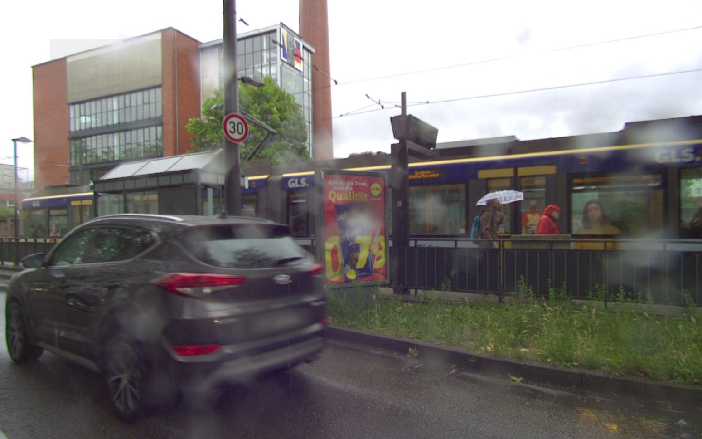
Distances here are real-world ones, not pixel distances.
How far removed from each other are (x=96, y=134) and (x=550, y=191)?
42305mm

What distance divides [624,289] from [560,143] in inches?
154

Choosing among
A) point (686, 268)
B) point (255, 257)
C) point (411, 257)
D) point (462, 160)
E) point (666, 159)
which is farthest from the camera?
point (462, 160)

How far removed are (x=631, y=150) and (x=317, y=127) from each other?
6021 millimetres

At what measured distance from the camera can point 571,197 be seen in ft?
30.1

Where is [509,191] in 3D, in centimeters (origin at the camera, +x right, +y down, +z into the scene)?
(272, -47, 792)

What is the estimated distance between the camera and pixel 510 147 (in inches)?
391

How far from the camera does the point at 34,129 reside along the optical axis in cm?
4488

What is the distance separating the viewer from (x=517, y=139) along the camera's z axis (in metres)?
9.62

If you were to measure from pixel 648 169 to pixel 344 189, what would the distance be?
18.9 feet

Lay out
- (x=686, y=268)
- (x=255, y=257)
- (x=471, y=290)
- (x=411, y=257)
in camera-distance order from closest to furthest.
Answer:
1. (x=255, y=257)
2. (x=686, y=268)
3. (x=471, y=290)
4. (x=411, y=257)

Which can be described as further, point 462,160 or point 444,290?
point 462,160

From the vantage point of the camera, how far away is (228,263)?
2920mm

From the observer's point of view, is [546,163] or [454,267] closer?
[454,267]

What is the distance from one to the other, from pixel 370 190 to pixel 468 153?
3783 mm

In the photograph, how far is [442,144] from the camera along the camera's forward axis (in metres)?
10.7

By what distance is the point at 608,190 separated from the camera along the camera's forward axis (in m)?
8.86

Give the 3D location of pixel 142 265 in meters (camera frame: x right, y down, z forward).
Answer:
(-1.61, 0.34, 3.42)

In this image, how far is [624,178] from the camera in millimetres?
8889

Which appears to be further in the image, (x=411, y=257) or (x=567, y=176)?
(x=567, y=176)

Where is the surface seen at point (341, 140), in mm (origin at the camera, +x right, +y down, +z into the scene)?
(-168, -1217, 7208)

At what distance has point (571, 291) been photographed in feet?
19.8

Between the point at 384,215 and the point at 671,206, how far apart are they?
212 inches
